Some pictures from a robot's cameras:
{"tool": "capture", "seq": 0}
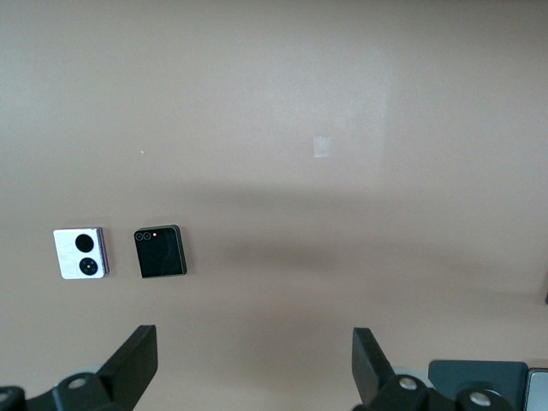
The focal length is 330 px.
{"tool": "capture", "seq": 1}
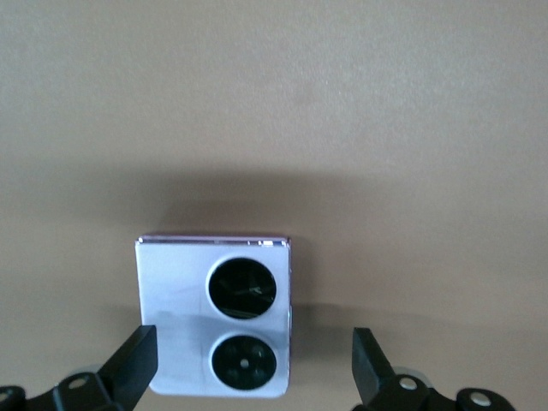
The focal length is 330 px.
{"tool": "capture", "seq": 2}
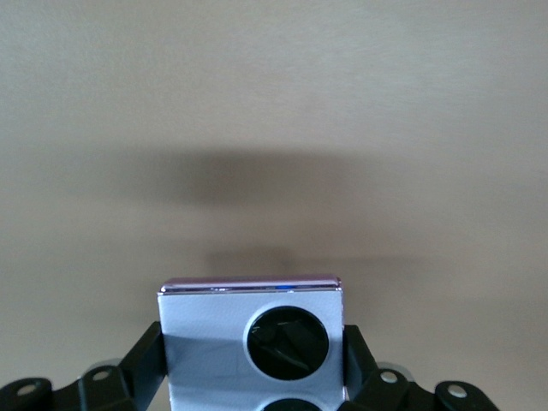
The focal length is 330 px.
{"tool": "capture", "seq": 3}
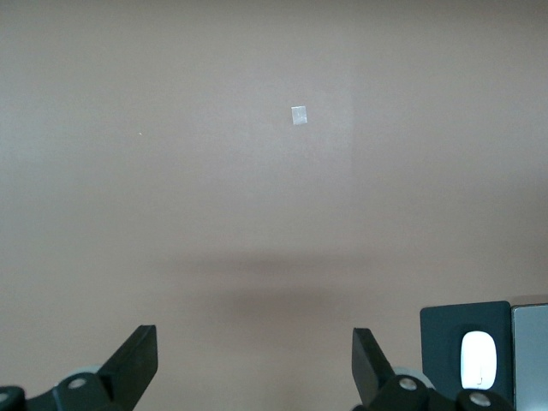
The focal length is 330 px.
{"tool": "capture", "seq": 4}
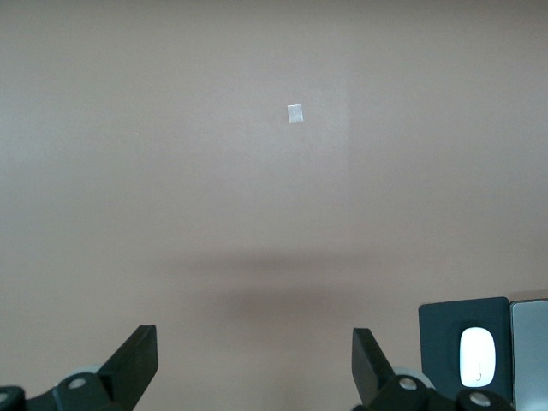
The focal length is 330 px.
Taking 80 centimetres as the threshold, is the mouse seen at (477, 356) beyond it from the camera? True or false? False
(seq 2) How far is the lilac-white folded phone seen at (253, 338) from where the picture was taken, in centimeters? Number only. 13.0
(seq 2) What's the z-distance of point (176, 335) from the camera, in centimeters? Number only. 13.3
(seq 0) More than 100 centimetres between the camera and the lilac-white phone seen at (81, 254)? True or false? False
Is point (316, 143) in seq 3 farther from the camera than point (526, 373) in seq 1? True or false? True
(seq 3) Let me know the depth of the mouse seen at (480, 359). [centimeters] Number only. 57.8
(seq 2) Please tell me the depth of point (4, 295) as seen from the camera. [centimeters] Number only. 21.4
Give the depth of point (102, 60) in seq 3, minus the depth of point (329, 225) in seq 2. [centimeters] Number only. 37.5
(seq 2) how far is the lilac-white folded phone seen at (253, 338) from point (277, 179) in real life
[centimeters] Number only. 8.6
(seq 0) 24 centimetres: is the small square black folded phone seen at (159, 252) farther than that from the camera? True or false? True
